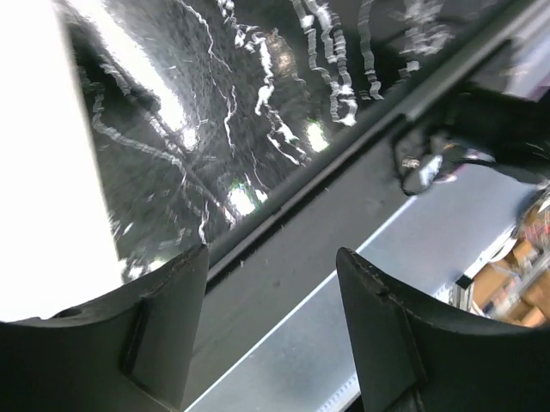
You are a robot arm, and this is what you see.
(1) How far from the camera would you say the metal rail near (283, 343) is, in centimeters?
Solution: 43 cm
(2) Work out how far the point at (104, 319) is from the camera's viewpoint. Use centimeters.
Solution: 6 cm
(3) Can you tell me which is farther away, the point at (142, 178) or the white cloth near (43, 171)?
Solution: the point at (142, 178)
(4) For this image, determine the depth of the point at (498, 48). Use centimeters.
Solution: 37 cm
